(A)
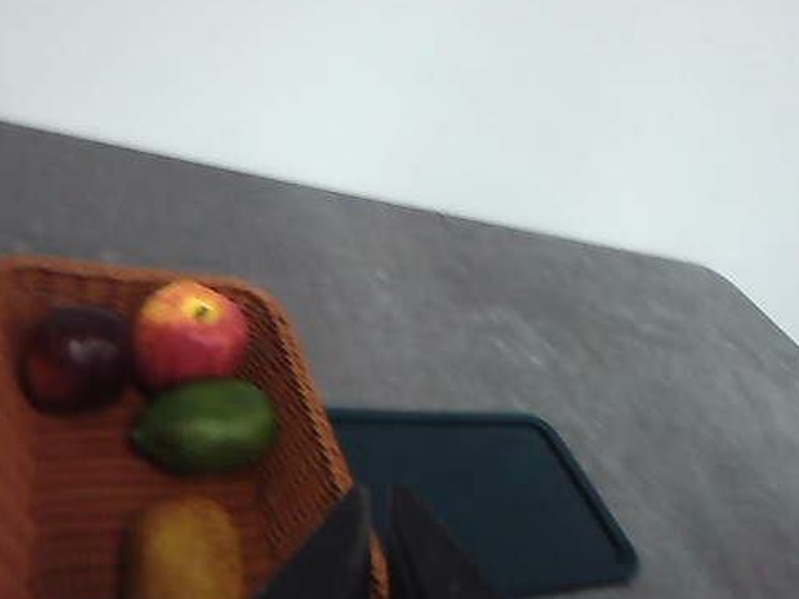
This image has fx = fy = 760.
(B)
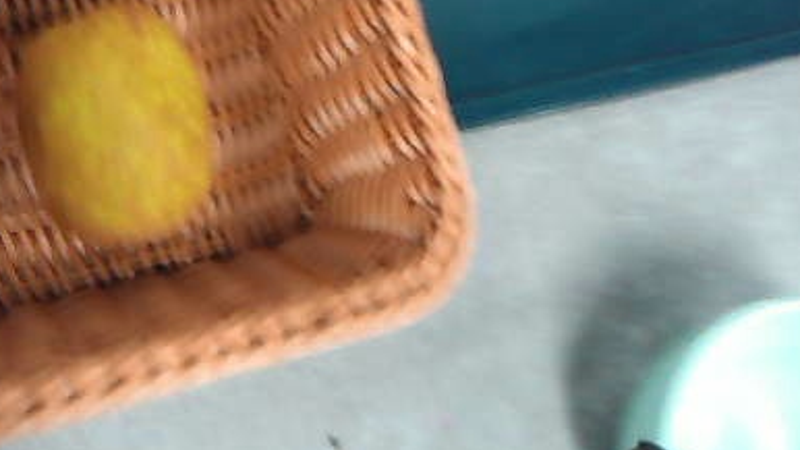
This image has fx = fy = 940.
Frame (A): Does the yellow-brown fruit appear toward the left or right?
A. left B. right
A
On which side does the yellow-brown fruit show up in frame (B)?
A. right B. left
B
